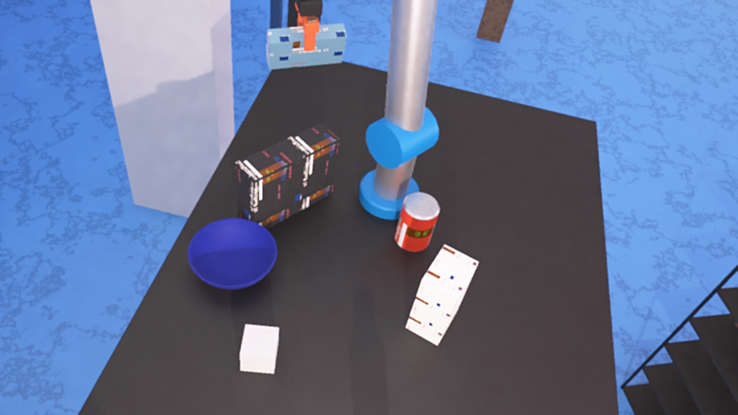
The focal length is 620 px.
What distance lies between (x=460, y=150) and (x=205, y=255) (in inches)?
26.66

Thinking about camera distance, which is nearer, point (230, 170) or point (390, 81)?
point (390, 81)

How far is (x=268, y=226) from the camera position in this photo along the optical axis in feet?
4.16

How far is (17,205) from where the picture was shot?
232.2cm

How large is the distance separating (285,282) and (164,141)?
1.13 m

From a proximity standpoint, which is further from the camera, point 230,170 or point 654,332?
point 654,332

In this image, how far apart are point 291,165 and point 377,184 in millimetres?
214

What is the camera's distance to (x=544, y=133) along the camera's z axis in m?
1.61

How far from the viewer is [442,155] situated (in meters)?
1.50

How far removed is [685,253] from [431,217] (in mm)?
1892

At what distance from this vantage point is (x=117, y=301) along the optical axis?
6.913 feet

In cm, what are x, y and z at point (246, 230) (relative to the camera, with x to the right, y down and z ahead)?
(-24.3, 4.5, 122.4)

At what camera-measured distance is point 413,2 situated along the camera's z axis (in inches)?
39.85

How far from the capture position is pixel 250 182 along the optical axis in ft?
3.76

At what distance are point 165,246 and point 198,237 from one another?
1.19 meters

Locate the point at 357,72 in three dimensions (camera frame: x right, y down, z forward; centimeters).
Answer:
(-3.3, -37.0, 167.9)

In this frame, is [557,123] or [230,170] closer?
[230,170]

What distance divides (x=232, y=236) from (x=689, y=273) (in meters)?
2.10

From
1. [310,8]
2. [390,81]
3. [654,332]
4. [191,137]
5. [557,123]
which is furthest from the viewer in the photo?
[654,332]

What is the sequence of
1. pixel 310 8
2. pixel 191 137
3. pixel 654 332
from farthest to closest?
pixel 654 332 > pixel 191 137 > pixel 310 8

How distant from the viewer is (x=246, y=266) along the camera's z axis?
1.20 meters

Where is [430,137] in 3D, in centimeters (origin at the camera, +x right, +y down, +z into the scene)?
(12.2, -14.0, 122.3)

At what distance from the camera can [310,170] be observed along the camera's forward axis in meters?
1.24
